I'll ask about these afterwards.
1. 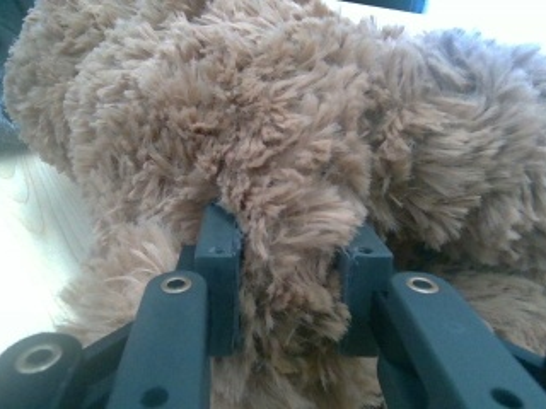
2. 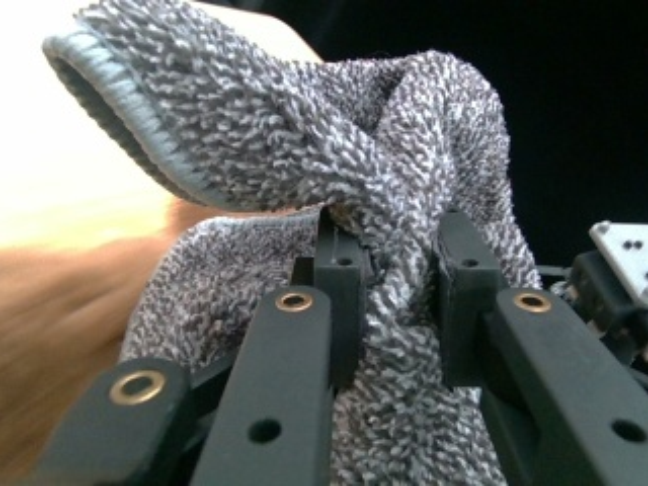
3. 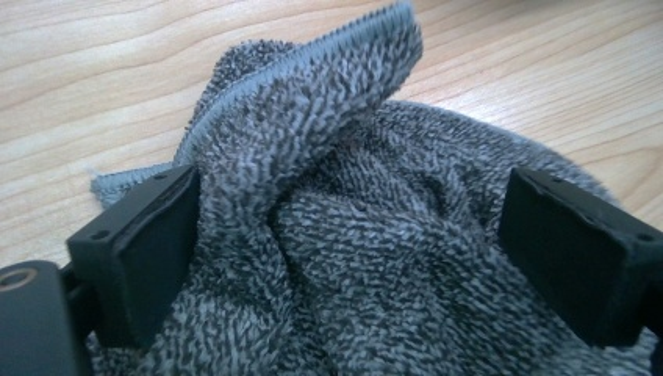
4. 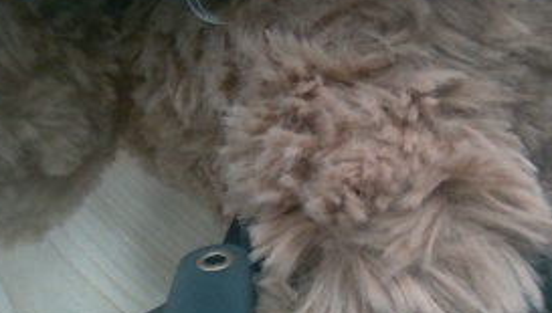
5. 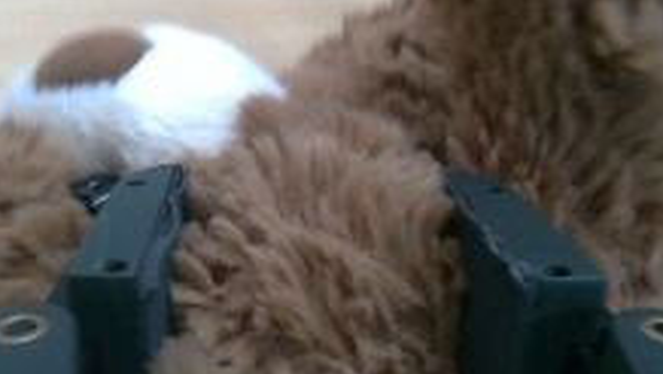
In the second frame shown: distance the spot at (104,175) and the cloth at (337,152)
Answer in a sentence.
It comes to 24.7 cm.
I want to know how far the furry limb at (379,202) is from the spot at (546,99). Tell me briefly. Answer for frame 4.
Around 4.1 cm.
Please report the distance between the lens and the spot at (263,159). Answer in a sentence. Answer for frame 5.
The spot at (263,159) sits about 11.1 cm away.
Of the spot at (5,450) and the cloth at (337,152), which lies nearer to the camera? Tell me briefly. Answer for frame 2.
the cloth at (337,152)
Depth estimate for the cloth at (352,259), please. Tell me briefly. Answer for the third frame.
Approximately 8.6 cm.
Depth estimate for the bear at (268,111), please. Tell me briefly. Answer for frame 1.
Around 8.7 cm.
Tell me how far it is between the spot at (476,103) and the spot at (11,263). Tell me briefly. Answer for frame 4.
15.7 cm or so.
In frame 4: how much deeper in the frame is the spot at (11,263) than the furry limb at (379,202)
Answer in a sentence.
Depth difference is 9.2 cm.
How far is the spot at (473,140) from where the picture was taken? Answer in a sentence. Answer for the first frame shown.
It's roughly 8.9 cm from the lens.
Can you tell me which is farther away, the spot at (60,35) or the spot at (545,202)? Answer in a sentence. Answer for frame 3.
The spot at (60,35) is deeper.
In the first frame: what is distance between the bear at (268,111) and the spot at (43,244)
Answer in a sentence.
It comes to 18.2 cm.
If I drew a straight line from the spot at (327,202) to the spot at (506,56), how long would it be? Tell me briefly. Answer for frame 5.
Looks like 3.8 cm.
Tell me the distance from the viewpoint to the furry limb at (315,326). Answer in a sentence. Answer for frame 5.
I'd say 8.9 cm.
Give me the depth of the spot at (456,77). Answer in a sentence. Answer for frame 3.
The camera is 14.4 cm from the spot at (456,77).
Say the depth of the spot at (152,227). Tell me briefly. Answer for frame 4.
Approximately 16.5 cm.
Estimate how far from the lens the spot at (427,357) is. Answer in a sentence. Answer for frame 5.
The spot at (427,357) sits about 9.1 cm away.
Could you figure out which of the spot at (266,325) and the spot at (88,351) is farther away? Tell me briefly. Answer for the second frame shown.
Farther: the spot at (88,351)
